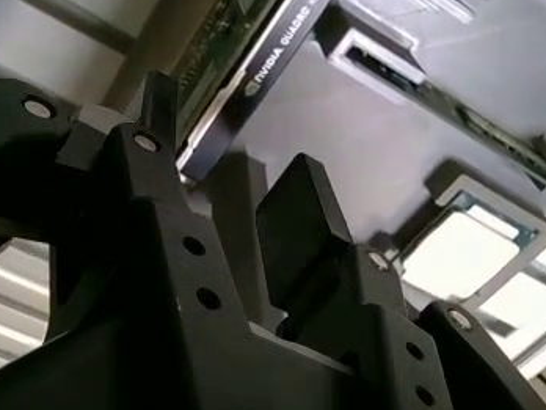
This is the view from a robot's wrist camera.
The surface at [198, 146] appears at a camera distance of 17.9 centimeters.
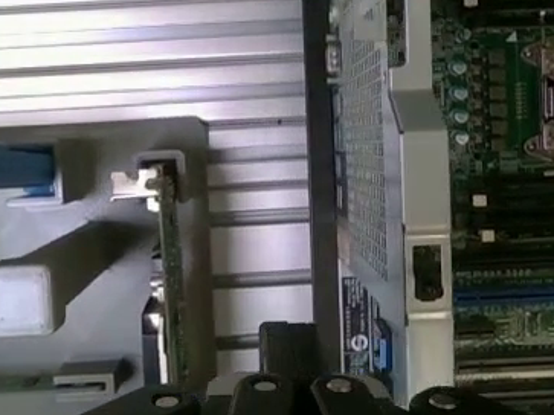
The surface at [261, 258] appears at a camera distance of 38.6 centimeters.
